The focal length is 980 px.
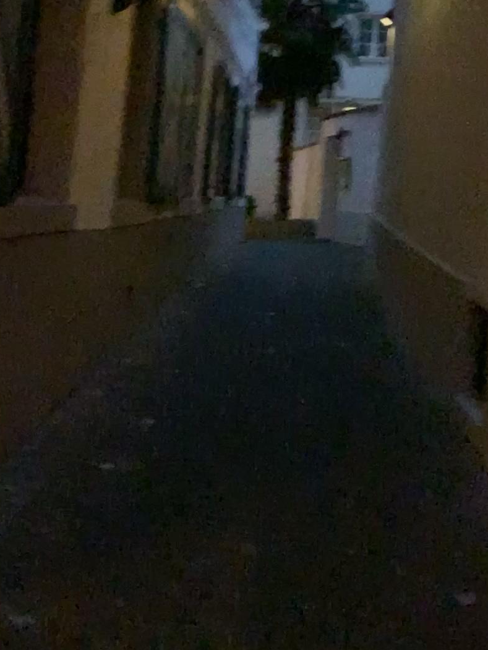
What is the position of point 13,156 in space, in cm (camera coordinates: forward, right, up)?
(383, -90, 66)

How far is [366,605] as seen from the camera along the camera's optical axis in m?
3.11

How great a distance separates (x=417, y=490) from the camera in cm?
415

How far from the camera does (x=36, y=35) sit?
14.5 ft

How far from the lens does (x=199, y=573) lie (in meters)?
3.33

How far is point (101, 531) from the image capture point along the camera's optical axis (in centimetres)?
361

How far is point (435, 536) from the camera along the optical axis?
3.65 meters

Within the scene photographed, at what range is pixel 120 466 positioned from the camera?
4.26m

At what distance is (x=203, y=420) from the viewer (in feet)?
16.5

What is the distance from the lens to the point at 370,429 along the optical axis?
502 cm
